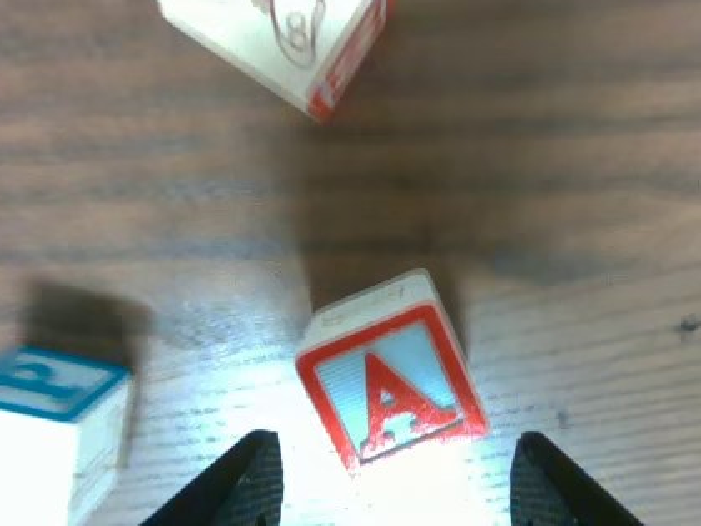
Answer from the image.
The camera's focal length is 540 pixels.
Q: I'd like the distance from the camera to the white block located at (290,19). [millimetres] Number only.
A: 91
Q: Work out how far left or right the white block located at (290,19) is from the claw. [millimetres] Number only. Count right as positive.
A: -16
